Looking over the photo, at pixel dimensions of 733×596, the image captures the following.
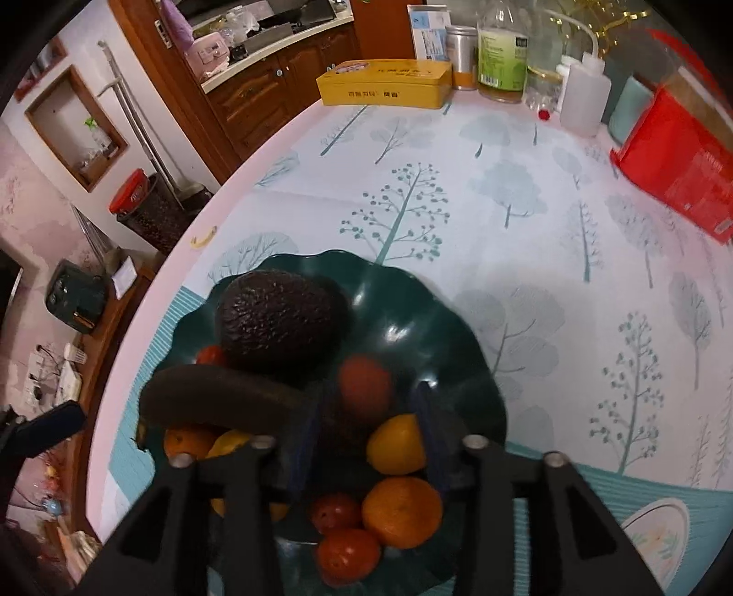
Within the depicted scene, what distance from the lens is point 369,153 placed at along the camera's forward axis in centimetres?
25.3

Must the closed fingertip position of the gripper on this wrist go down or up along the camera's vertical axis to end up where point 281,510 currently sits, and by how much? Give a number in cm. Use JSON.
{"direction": "down", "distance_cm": 6.1}

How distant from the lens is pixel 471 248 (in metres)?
0.19

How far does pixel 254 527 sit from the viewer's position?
4.5cm

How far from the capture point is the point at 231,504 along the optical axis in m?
0.05

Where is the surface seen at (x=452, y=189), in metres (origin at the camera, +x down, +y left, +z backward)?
(-0.109, -0.073, -0.217)

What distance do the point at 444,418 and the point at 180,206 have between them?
127.4cm

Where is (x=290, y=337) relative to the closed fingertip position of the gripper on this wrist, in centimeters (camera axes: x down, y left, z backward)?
(-2.6, 4.1, -1.0)

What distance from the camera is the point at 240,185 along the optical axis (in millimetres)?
272

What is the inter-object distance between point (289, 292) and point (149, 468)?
209 mm

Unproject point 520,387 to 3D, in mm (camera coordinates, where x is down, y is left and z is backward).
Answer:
(43, -93, -148)

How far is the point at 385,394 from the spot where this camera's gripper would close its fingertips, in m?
0.01

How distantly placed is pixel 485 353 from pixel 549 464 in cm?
10.3

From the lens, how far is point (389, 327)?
162 millimetres

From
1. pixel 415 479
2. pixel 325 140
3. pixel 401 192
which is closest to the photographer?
pixel 415 479

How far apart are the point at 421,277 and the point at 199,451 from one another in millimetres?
181

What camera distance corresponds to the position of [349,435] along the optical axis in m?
0.13

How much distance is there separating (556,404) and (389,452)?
0.11 m

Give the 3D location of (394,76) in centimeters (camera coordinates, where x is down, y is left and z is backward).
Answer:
(-30.2, -3.4, -25.8)

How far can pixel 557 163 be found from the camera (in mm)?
216

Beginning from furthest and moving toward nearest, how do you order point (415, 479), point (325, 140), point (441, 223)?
point (325, 140), point (441, 223), point (415, 479)

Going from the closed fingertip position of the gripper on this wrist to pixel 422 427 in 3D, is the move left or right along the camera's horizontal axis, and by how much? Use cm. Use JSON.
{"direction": "right", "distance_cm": 1.8}

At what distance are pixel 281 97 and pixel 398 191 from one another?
1.25 meters

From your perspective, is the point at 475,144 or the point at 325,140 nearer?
the point at 475,144

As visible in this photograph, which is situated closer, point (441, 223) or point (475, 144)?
point (441, 223)

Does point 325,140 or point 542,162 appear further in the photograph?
point 325,140

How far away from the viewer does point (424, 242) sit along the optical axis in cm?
19.8
